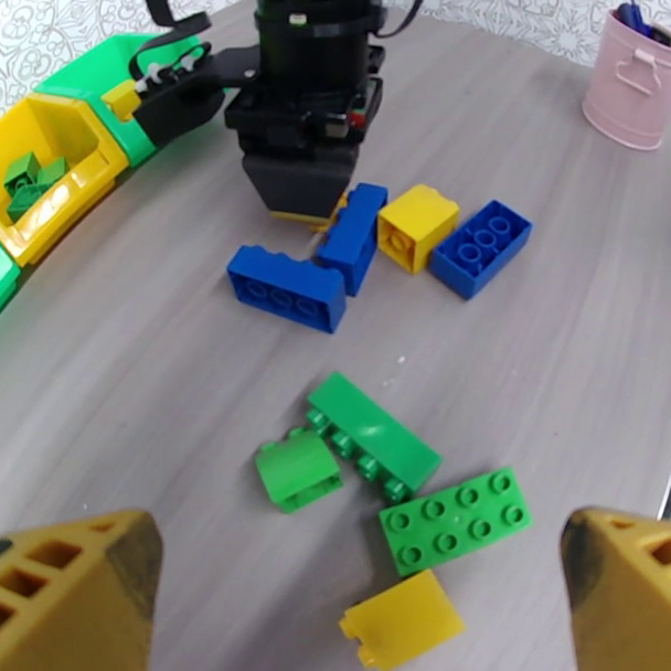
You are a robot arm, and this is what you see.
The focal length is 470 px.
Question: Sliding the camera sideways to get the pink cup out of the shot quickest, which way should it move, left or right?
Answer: left

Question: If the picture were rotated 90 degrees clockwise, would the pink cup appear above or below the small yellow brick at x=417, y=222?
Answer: below

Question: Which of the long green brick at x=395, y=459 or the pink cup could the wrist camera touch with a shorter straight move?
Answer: the long green brick

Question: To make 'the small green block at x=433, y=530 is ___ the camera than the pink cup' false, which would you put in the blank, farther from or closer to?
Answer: farther from

